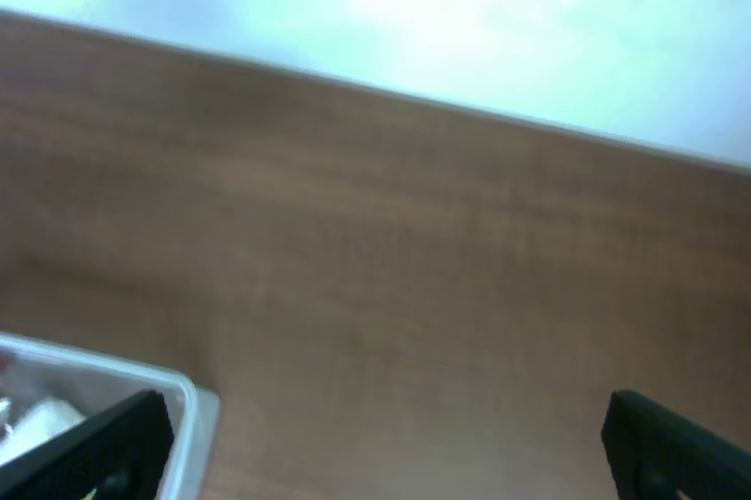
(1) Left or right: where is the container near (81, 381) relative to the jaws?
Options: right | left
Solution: left
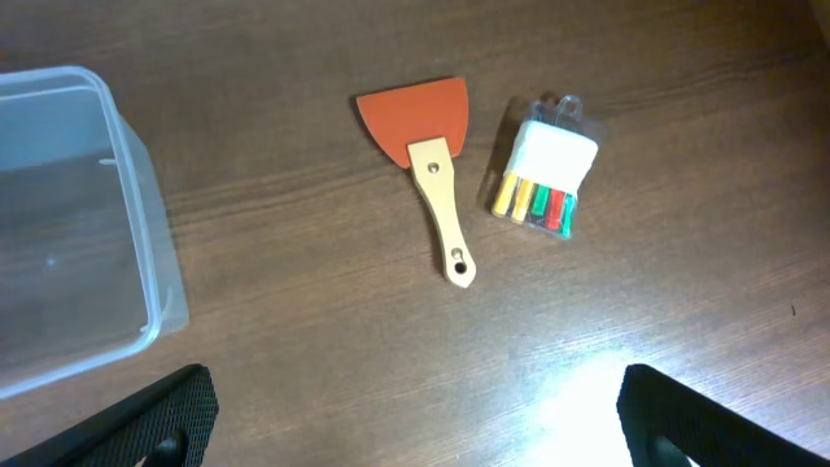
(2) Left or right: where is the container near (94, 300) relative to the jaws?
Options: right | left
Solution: left
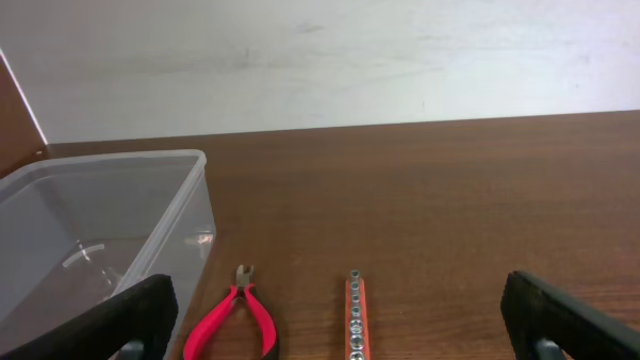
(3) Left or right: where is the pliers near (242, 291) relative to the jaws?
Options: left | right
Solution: left
